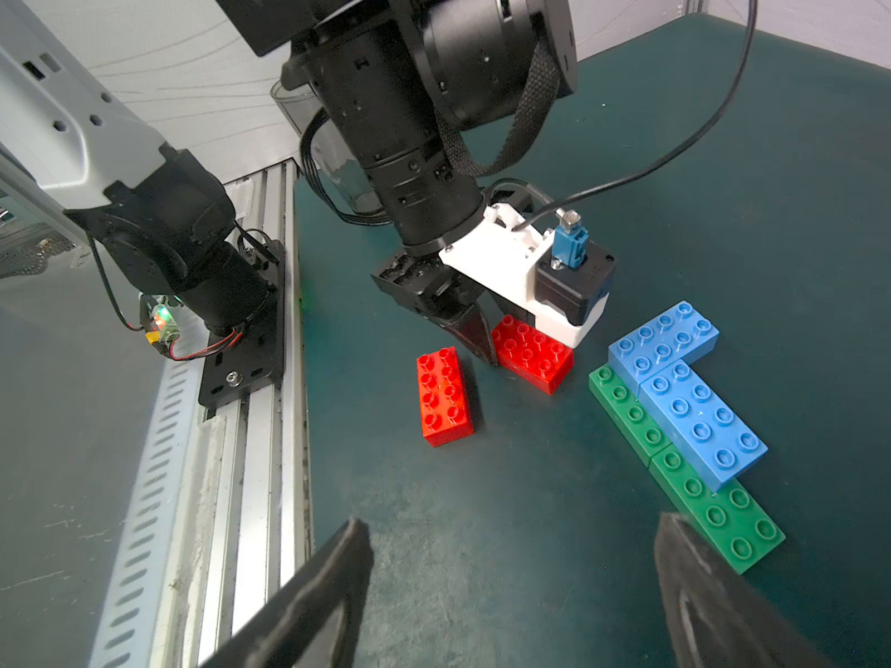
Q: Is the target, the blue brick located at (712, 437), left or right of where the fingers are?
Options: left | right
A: right
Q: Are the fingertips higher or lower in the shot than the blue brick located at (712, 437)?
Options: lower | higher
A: lower
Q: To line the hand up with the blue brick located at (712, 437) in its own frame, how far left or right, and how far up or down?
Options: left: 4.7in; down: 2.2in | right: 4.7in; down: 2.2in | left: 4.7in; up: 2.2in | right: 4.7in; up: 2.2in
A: right: 4.7in; down: 2.2in
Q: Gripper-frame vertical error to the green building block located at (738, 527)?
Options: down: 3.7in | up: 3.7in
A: down: 3.7in
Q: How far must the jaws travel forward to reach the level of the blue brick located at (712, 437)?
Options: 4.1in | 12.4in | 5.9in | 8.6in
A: 4.1in
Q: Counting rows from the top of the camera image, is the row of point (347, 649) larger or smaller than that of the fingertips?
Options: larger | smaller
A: larger
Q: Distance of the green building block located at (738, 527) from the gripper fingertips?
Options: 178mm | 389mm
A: 178mm
